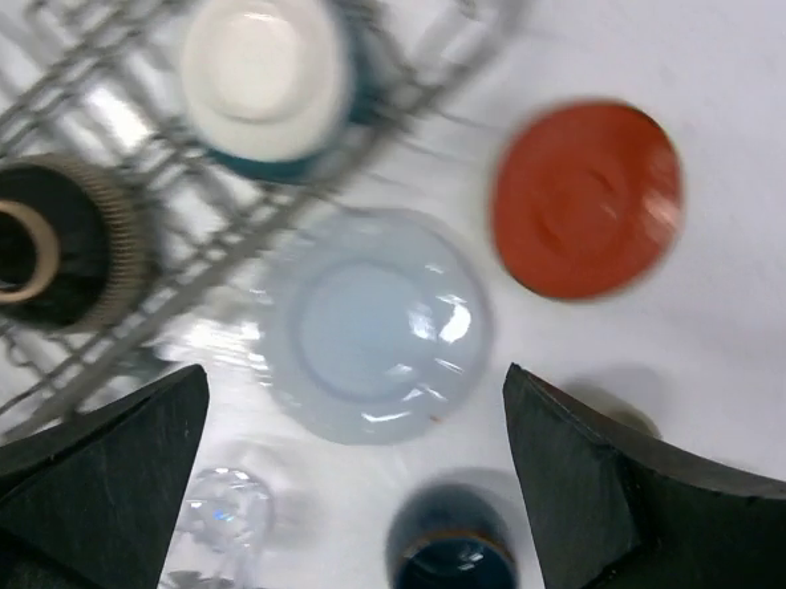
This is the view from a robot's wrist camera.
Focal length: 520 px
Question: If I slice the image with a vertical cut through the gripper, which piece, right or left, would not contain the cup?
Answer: left

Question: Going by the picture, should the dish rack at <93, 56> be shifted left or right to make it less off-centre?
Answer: right

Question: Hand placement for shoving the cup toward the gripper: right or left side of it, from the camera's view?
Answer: right

